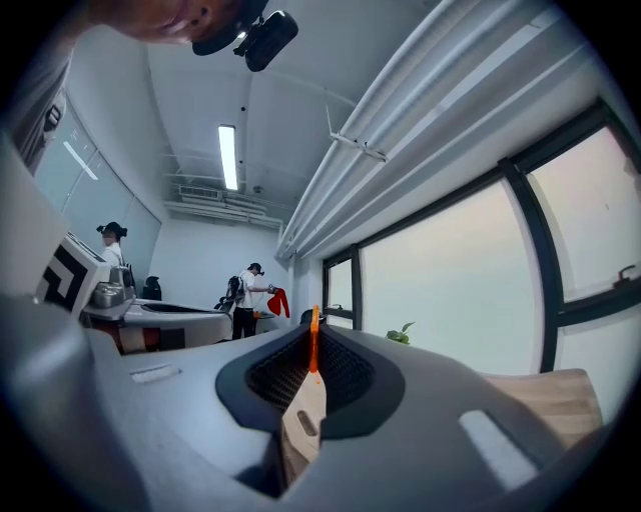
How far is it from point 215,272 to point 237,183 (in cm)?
181.3

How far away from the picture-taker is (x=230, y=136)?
1.296m

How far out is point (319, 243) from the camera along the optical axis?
228.0 cm

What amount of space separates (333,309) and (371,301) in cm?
76.8

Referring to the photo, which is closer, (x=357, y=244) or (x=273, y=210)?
(x=357, y=244)

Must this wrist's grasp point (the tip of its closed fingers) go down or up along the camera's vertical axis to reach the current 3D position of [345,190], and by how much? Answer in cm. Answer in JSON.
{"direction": "up", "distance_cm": 58.3}

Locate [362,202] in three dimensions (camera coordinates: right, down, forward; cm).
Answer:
(38.8, -48.8, 135.3)

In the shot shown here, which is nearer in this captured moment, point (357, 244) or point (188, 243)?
point (357, 244)

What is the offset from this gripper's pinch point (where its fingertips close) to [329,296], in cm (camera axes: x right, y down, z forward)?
(14.0, 62.7, 227.2)

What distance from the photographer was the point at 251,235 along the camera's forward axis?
320.3 cm

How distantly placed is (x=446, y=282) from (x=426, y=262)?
0.220 m

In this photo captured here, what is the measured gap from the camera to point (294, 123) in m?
1.560

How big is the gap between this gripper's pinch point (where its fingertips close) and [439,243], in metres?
1.206

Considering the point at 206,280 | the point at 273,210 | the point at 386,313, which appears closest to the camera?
the point at 386,313

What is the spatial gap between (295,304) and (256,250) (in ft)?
4.723

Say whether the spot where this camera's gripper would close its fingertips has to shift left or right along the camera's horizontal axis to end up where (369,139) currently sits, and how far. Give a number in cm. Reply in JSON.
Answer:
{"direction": "right", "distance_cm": 30.9}

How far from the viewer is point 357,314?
63.91 inches

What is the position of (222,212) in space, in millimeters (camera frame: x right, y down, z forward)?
(-1992, -853, 2713)

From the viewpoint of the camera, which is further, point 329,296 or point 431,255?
point 329,296

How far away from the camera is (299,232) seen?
6.708 ft

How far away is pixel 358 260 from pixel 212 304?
282.6cm

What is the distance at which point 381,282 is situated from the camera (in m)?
1.459

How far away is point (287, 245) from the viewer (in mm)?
2717

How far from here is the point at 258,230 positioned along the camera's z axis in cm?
330.3

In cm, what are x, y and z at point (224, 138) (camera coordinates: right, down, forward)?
(-109.2, -132.4, 130.1)

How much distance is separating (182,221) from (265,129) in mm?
2700

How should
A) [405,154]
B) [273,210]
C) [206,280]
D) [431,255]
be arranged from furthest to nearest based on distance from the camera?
[273,210], [206,280], [431,255], [405,154]
